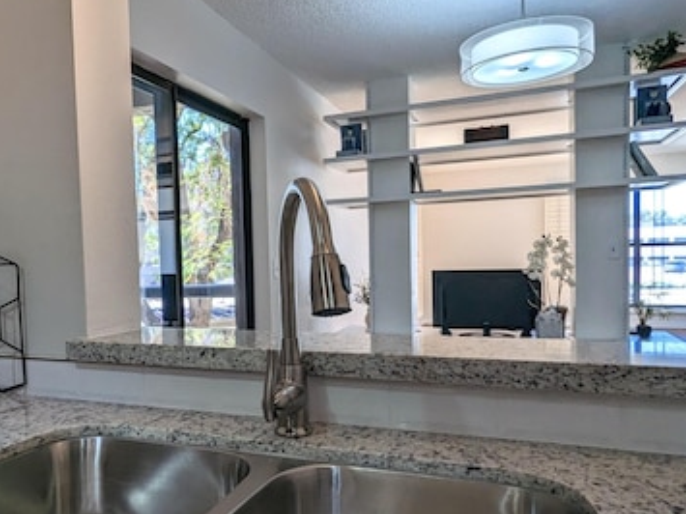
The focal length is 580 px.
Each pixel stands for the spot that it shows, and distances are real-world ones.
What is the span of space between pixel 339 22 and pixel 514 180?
5237 millimetres

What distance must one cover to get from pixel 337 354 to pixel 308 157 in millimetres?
3626

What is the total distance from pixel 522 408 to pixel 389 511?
27 centimetres

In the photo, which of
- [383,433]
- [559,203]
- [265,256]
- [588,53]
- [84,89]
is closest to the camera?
[383,433]

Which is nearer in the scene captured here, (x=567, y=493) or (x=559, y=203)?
(x=567, y=493)

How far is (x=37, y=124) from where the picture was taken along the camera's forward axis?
1169 mm

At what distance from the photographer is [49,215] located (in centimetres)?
116

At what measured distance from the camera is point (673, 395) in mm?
892

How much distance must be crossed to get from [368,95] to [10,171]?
3.55 m

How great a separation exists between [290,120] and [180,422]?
10.9ft

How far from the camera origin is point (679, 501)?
738 mm

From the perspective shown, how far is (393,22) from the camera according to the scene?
3.31 meters

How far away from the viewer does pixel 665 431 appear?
2.98 feet

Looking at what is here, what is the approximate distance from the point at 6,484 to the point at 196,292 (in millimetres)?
2122

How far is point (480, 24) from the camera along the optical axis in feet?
11.4

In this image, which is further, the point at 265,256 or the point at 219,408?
the point at 265,256

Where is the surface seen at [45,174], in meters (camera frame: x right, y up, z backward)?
(-0.64, 0.18, -1.16)

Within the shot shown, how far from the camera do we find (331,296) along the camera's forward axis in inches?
31.9

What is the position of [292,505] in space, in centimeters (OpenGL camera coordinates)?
(-8, -37, -83)

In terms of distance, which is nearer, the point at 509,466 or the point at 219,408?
the point at 509,466

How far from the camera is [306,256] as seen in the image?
3952 mm

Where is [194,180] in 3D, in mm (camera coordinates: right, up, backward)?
(-793, 404, -2991)

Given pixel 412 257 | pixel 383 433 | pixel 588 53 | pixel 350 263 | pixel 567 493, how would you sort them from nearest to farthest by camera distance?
pixel 567 493 < pixel 383 433 < pixel 588 53 < pixel 412 257 < pixel 350 263
